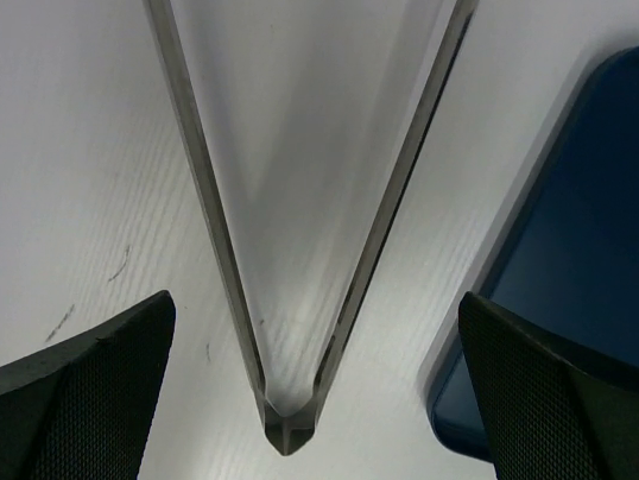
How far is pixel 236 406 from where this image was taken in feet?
0.71

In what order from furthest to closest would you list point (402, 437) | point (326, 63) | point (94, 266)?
1. point (402, 437)
2. point (94, 266)
3. point (326, 63)

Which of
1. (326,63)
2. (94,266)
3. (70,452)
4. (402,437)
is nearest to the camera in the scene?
(70,452)

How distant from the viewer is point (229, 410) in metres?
0.22

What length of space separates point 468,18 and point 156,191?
0.450ft

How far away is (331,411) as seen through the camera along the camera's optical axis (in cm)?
21.8

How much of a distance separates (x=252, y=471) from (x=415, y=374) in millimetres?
94

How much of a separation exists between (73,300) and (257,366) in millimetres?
85

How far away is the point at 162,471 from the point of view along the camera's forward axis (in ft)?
0.74

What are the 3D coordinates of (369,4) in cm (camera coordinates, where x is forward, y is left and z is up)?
(17.1, -1.8, 8.6)

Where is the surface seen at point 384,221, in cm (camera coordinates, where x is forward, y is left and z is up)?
(19.3, -2.7, 0.8)

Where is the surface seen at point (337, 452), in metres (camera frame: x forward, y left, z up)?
(0.225, -0.009, -0.104)

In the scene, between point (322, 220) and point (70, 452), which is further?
point (322, 220)

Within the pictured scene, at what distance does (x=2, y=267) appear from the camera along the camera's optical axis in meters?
0.20

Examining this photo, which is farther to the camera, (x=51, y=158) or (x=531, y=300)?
(x=531, y=300)

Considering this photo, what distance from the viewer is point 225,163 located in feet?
0.61

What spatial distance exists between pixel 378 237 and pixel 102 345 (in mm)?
120

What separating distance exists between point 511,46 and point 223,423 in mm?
203

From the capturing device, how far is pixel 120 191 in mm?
188

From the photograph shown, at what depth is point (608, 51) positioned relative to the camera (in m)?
0.18

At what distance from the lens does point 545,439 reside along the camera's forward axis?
9.4 centimetres

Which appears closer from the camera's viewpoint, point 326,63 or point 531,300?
point 326,63

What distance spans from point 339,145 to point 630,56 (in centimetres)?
11.3
